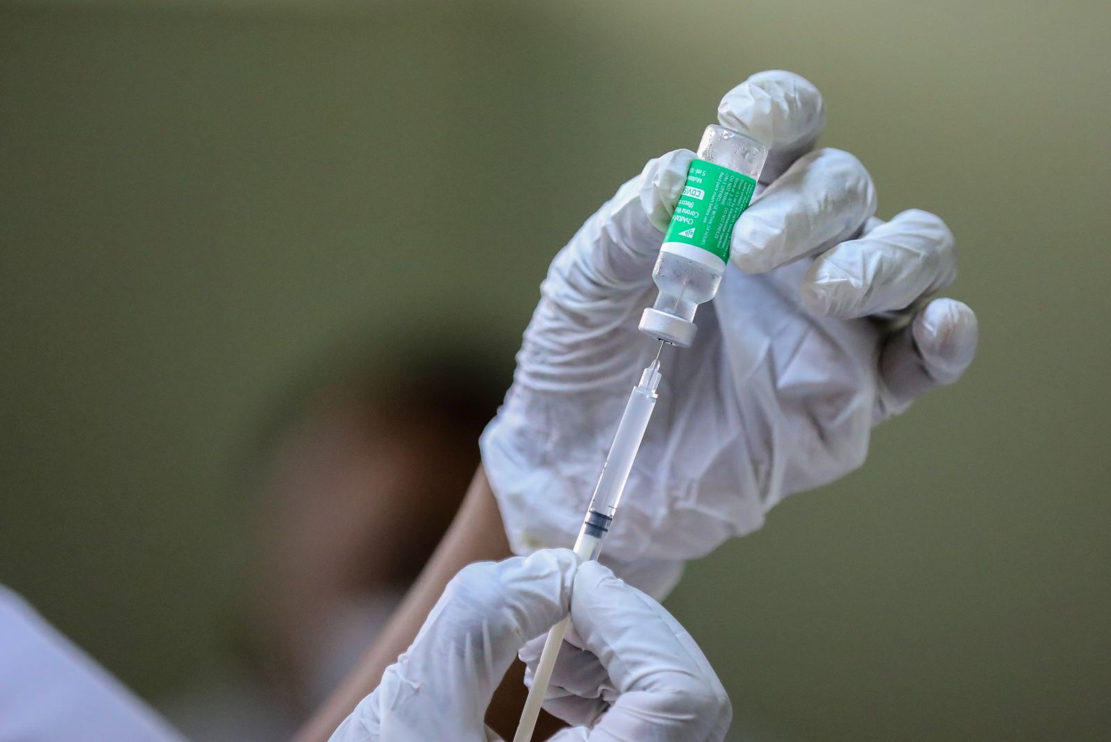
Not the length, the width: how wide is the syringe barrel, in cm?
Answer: 0.6 centimeters
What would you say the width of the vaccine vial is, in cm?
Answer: 1.4 centimeters
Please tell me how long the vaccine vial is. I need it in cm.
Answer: 5.0 centimeters
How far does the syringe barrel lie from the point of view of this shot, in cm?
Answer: 23.4 centimeters
